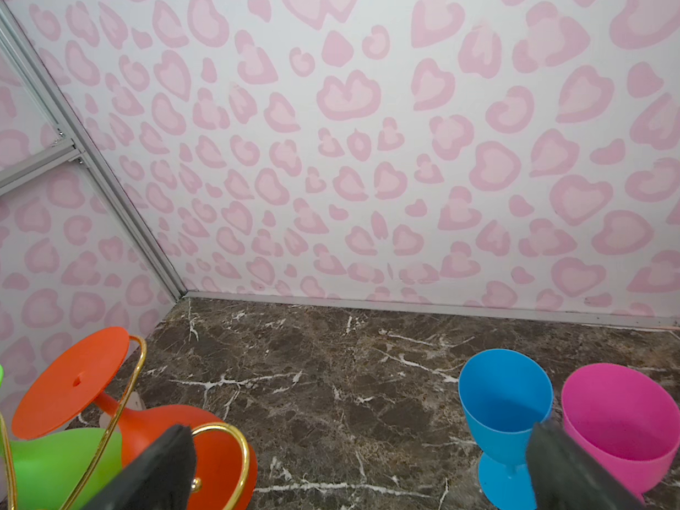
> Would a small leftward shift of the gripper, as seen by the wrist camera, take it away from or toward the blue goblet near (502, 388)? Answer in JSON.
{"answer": "away from"}
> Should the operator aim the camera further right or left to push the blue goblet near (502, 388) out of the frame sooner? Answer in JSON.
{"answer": "left"}
